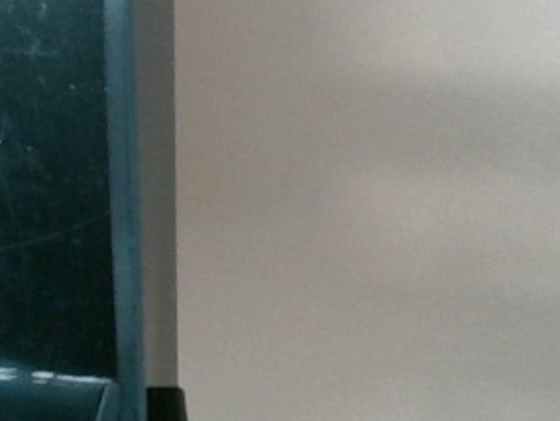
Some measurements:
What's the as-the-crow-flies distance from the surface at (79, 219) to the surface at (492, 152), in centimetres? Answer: 14.4 centimetres.
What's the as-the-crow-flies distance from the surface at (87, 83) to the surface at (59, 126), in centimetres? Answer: 1.5 centimetres.
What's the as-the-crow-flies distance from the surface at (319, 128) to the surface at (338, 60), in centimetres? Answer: 2.5 centimetres.
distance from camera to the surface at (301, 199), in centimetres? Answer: 27.7 centimetres.
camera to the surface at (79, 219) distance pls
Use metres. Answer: 0.222 metres.
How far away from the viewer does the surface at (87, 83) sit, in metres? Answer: 0.209 metres.
